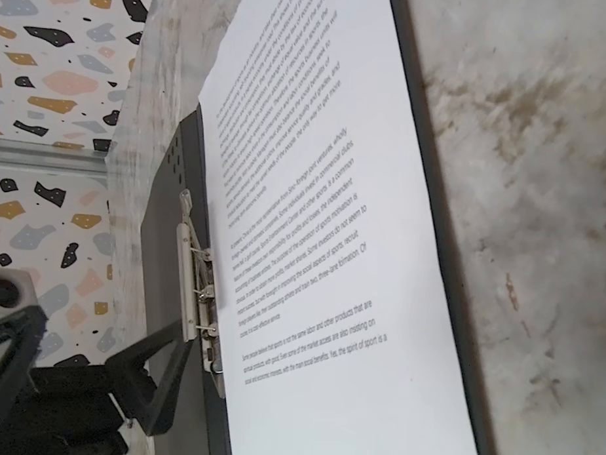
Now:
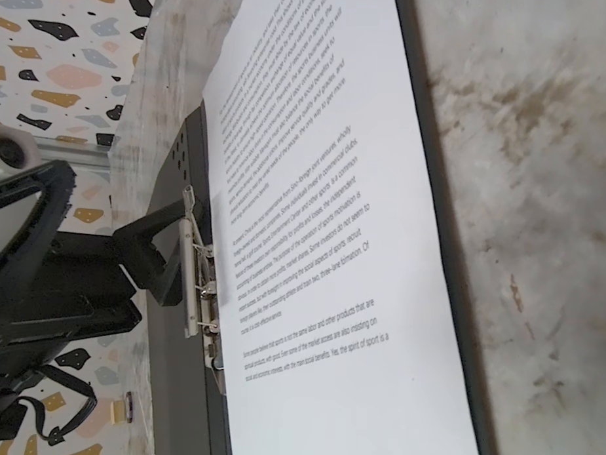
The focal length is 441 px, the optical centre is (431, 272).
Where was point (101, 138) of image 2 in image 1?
[98, 143]
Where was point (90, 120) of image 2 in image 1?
[86, 126]
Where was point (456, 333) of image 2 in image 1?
[453, 332]
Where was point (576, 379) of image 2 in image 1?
[572, 377]
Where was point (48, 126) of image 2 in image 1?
[44, 132]
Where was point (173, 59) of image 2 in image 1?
[169, 64]
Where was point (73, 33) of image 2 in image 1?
[69, 39]
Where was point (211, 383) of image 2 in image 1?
[211, 387]
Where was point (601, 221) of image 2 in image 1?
[595, 219]
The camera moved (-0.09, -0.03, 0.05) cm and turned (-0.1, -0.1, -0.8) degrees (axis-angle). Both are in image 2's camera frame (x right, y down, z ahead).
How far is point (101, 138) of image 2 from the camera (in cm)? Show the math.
Same point in image 1: (98, 143)
Lens distortion: small, but non-square pixels can throw off triangulation
Estimated depth: about 74.9 cm
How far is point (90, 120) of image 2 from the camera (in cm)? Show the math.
Same point in image 1: (86, 126)
Lens distortion: small, but non-square pixels can throw off triangulation
Estimated depth: about 69.9 cm
